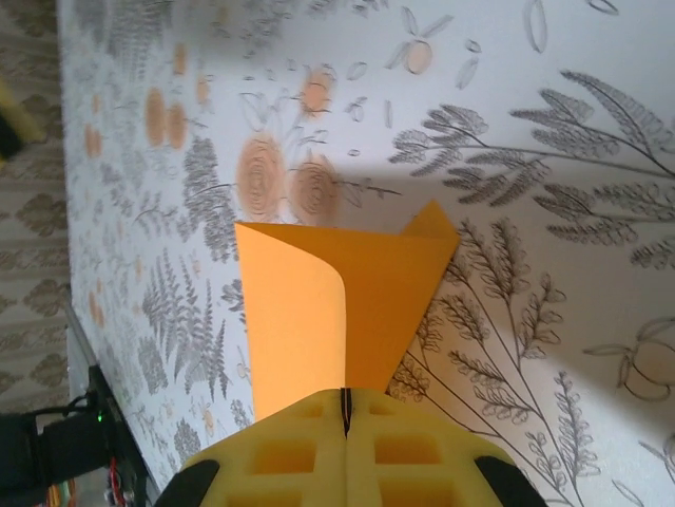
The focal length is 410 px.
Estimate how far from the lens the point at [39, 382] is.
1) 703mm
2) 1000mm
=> 1) 703mm
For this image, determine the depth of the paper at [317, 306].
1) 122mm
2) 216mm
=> 1) 122mm
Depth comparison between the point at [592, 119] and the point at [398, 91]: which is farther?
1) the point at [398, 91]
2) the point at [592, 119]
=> 1) the point at [398, 91]
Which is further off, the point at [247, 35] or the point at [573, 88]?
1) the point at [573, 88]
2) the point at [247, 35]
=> 2) the point at [247, 35]
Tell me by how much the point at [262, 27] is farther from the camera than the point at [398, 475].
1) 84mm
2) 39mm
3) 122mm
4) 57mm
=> 3) 122mm
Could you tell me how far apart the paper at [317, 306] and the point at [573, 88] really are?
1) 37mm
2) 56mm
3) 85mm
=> 3) 85mm
